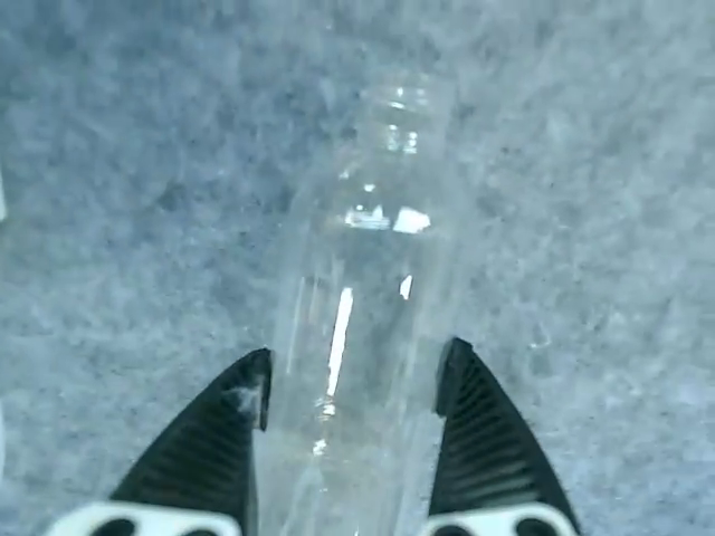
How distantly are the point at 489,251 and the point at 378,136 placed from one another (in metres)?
0.042

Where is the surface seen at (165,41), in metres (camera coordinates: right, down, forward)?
(-0.046, -0.050, 0.113)

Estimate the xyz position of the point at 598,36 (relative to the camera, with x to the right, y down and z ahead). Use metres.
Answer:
(0.050, -0.052, 0.112)

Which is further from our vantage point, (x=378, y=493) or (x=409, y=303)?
(x=378, y=493)

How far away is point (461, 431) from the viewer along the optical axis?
0.096 metres

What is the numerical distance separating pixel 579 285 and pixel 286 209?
0.259ft

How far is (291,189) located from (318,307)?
0.031m

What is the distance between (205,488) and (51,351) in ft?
0.296

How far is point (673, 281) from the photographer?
133mm

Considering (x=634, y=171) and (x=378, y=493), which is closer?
(x=634, y=171)

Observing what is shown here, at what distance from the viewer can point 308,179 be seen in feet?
0.402

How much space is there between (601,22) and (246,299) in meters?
0.108

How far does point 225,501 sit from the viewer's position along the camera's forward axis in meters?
0.080

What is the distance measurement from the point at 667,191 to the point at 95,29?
0.139m

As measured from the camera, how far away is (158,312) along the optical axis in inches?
5.47

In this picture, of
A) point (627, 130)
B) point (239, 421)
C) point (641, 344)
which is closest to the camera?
point (239, 421)

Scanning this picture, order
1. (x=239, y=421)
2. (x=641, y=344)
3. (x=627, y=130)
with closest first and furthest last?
(x=239, y=421) → (x=627, y=130) → (x=641, y=344)

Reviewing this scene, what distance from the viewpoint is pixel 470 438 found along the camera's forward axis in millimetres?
94

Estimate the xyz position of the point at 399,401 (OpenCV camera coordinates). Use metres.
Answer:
(0.008, 0.036, 0.137)

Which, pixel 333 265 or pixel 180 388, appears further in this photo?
pixel 180 388

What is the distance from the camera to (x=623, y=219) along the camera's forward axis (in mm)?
127

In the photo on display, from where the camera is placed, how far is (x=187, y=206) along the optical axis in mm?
127

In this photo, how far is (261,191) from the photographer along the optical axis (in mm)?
125
